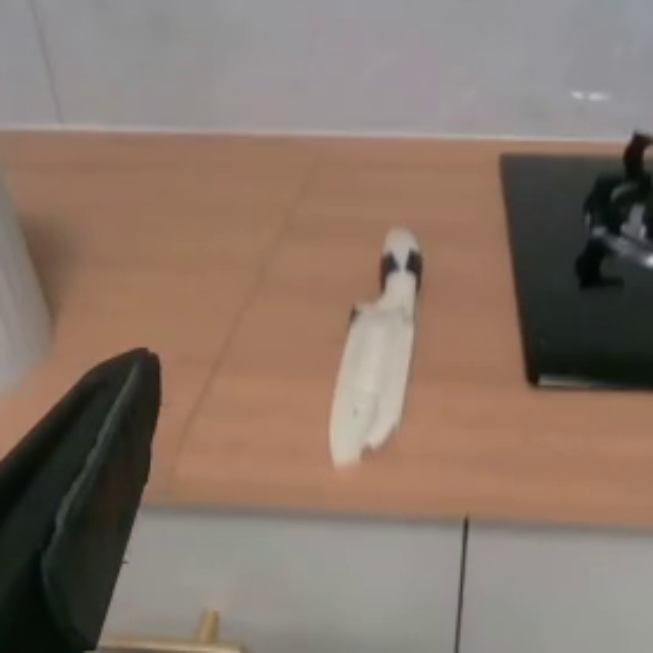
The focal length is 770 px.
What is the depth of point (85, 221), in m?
0.68
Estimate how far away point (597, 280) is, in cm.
60.5
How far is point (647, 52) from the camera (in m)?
0.84
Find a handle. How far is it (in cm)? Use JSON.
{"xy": [191, 649], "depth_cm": 51.4}
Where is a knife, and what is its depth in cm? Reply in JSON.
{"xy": [379, 346], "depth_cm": 50.4}
